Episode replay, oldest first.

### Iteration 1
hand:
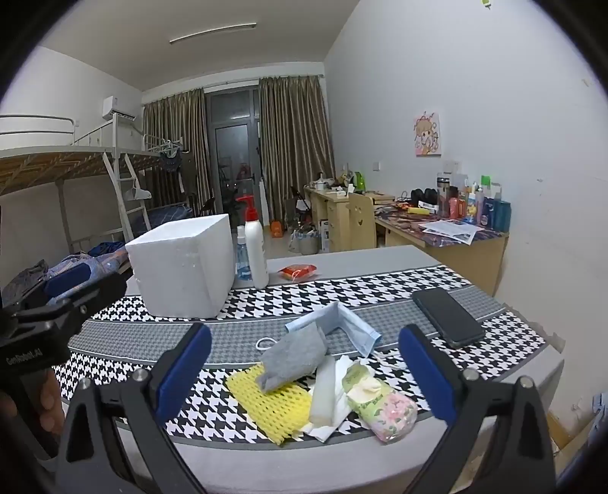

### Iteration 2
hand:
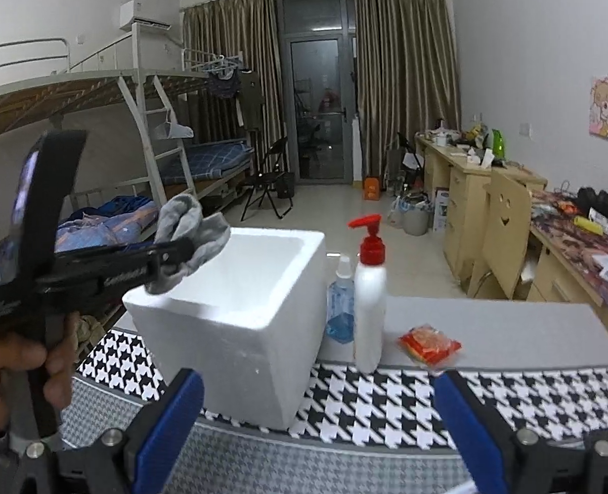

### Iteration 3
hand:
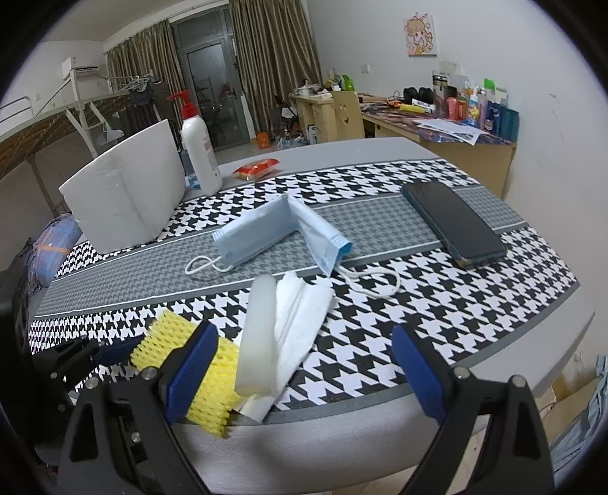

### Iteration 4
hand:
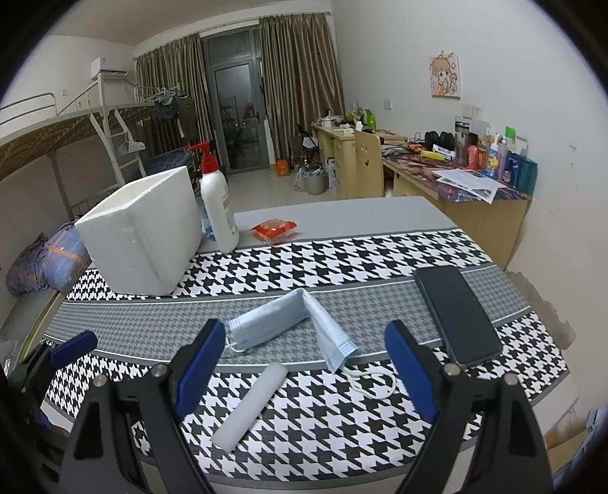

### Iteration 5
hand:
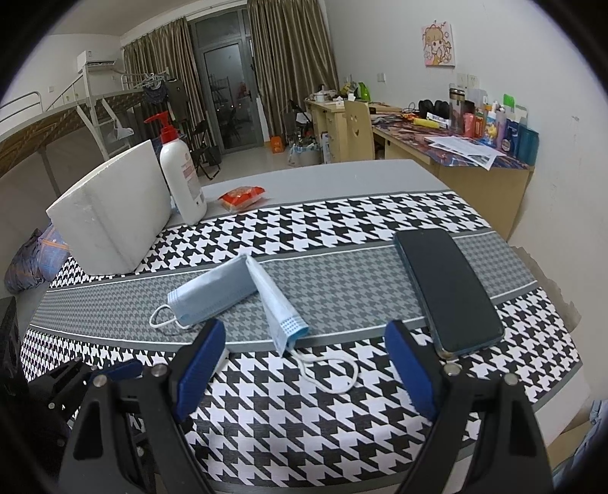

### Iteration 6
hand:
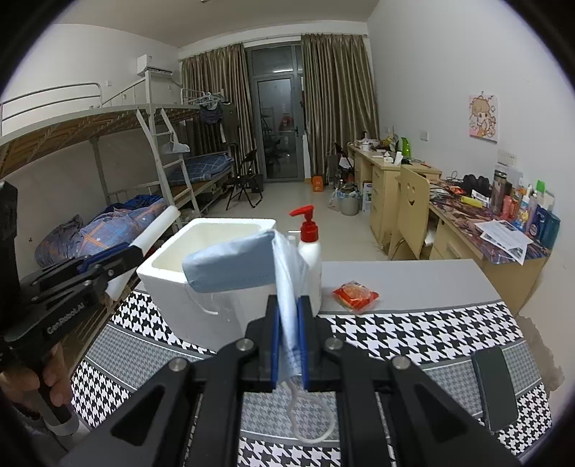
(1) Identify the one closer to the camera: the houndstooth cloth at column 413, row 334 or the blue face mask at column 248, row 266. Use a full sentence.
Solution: Measured from the camera, the closer of the houndstooth cloth at column 413, row 334 and the blue face mask at column 248, row 266 is the blue face mask.
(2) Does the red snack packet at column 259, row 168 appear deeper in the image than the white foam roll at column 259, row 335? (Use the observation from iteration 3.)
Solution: yes
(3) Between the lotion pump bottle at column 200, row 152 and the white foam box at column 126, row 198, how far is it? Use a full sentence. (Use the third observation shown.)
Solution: The direct distance between the white foam box at column 126, row 198 and the lotion pump bottle at column 200, row 152 works out to 0.14 meters.
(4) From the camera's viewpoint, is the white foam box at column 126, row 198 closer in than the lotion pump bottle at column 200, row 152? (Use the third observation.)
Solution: yes
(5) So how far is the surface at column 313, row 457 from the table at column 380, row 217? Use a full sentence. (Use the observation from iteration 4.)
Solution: In the real scene, the surface at column 313, row 457 and the table at column 380, row 217 are separated by 0.44 meters, point to point.
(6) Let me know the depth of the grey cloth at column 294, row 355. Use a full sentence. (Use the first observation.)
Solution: The range from the camera to the grey cloth at column 294, row 355 is 0.26 meters.
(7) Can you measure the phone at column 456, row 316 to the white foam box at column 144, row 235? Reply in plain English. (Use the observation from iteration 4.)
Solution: Straight-line distance, the phone at column 456, row 316 to the white foam box at column 144, row 235: 0.42 meters.
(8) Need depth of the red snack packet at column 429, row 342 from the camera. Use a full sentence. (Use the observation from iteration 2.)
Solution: The depth at the red snack packet at column 429, row 342 is 0.37 meters.
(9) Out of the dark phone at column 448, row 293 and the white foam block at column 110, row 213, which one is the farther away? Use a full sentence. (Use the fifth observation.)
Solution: Depth comparison of the dark phone at column 448, row 293 and the white foam block at column 110, row 213: the farther is the white foam block.
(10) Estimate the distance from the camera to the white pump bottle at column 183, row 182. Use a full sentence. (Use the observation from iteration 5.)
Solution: The white pump bottle at column 183, row 182 appears at a camera distance of 0.31 meters.
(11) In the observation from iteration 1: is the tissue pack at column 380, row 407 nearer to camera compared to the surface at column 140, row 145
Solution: yes
